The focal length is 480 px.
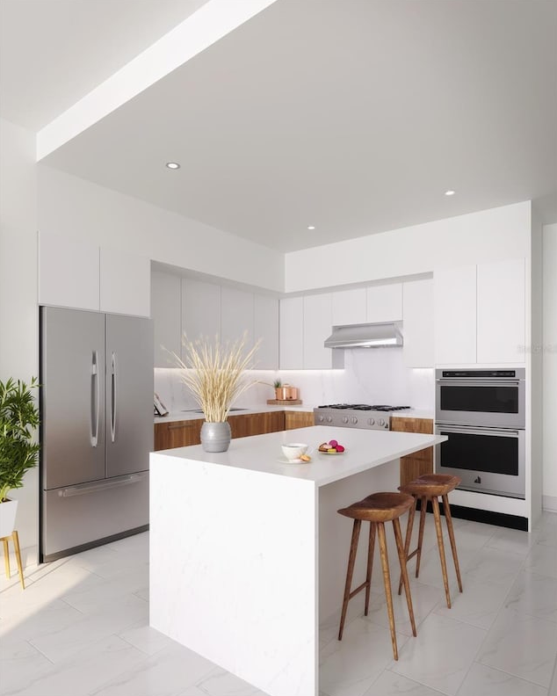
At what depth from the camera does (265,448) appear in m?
2.64

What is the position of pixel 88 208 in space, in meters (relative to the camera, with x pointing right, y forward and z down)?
(-1.45, 3.66, -1.06)

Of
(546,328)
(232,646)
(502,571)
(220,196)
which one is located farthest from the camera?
(546,328)

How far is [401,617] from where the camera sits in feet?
8.50

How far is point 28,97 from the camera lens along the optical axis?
9.62 ft

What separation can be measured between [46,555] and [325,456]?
2.24 meters

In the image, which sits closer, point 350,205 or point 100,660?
point 100,660

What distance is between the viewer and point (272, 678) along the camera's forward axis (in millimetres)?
1974

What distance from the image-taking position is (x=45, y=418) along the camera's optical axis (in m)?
3.32

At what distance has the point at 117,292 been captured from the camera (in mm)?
3822

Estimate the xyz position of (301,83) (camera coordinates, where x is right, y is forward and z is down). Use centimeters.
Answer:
(12, 240, -132)

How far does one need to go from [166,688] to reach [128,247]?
121 inches

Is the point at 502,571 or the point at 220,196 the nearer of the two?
the point at 502,571

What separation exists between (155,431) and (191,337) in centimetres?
123

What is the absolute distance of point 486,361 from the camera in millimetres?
4200

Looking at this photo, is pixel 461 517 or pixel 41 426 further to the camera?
pixel 461 517

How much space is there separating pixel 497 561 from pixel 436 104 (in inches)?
118

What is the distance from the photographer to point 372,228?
4.78 metres

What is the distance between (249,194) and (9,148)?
1.72 m

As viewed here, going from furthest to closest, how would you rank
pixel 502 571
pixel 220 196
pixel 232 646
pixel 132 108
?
pixel 220 196 > pixel 502 571 > pixel 132 108 > pixel 232 646

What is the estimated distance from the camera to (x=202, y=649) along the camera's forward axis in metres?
2.23

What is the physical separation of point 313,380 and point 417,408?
144cm

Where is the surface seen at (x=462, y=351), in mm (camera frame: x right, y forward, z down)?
(1668, 4341, 28)
